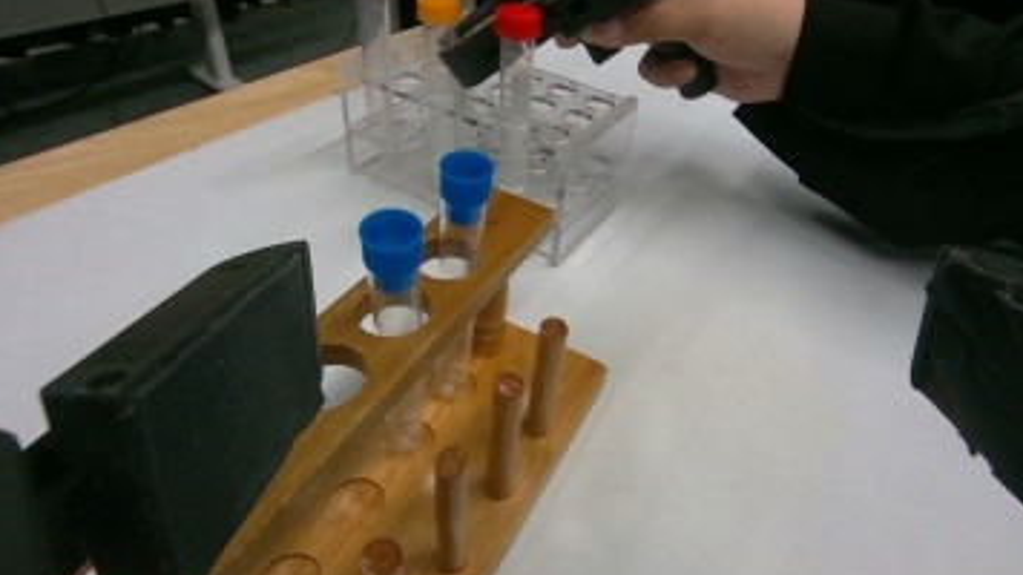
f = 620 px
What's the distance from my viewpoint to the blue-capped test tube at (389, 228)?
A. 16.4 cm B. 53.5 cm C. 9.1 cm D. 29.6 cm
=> A.
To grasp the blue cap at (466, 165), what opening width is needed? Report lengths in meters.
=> 0.014 m
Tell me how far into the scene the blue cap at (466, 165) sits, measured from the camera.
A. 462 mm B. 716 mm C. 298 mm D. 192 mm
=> D.
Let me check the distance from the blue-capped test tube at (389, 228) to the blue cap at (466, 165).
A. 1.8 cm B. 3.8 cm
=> B.
